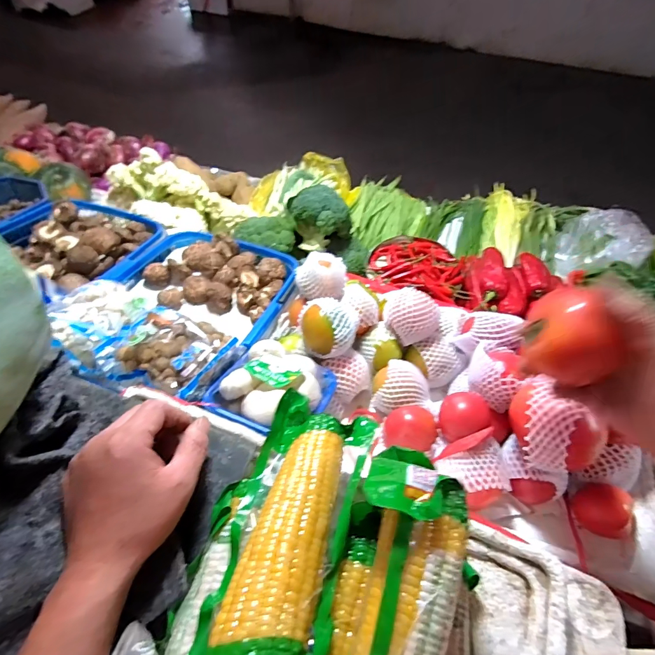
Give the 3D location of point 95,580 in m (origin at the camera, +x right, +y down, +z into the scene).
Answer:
(-0.150, 0.165, 0.260)

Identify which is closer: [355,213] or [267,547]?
[267,547]

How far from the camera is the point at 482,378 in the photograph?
48.0 cm

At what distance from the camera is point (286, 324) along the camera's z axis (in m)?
0.602

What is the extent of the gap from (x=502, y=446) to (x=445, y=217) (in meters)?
0.743

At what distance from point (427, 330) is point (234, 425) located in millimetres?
298

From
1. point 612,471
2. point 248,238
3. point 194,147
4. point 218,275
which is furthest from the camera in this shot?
point 194,147

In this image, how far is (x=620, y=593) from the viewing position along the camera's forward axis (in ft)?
1.312

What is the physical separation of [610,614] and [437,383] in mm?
290

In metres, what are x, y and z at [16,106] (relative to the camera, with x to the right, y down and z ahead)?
(-0.911, -0.647, 1.173)

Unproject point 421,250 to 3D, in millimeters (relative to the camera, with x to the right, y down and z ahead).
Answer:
(190, -155, 804)

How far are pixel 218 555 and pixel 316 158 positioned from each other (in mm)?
1029

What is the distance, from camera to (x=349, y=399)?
0.533 meters

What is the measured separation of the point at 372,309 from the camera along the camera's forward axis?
570 millimetres

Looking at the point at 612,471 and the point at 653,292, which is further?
the point at 653,292

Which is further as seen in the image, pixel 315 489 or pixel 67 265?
pixel 67 265

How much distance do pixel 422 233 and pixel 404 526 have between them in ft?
2.987

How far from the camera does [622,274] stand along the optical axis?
722 mm

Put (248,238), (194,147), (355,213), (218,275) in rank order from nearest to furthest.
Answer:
1. (218,275)
2. (248,238)
3. (355,213)
4. (194,147)

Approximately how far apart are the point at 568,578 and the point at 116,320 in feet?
1.751

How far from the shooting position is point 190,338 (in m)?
0.467

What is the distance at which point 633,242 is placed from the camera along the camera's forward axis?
0.857m

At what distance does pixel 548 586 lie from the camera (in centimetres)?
30.5
